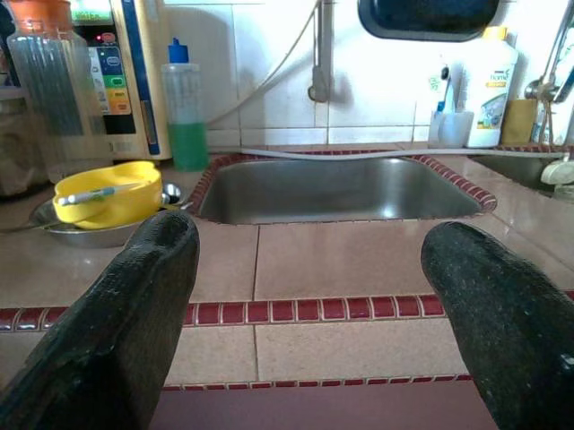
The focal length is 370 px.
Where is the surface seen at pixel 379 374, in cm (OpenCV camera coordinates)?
(7.7, 13.7, 30.3)

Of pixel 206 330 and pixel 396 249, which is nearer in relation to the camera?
pixel 206 330

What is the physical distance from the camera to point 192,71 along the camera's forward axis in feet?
1.856

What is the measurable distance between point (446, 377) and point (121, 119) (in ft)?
1.897

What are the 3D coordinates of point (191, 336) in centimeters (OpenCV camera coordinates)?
(-7.6, 9.6, 28.0)

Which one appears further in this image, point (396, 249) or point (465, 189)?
point (465, 189)

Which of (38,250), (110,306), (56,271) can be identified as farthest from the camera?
(38,250)

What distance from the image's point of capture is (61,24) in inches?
18.30

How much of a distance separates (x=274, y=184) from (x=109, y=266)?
0.668 metres

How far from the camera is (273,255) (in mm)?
355

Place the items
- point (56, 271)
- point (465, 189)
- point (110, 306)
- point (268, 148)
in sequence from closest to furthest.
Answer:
point (110, 306) < point (56, 271) < point (465, 189) < point (268, 148)

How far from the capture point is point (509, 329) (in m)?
0.066

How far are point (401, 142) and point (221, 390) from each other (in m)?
0.654

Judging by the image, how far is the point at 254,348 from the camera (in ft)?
0.943

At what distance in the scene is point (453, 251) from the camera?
0.087 meters

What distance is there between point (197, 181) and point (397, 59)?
491 mm

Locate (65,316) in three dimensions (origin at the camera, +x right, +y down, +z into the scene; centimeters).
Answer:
(-3.8, 1.8, 6.1)

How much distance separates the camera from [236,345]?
28.5 cm

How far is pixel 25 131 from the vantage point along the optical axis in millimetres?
489

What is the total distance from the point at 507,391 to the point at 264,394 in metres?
0.301

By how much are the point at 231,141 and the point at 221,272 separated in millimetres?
513

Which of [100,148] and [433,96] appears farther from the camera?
[433,96]

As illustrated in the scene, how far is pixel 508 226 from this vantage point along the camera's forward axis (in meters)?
0.406
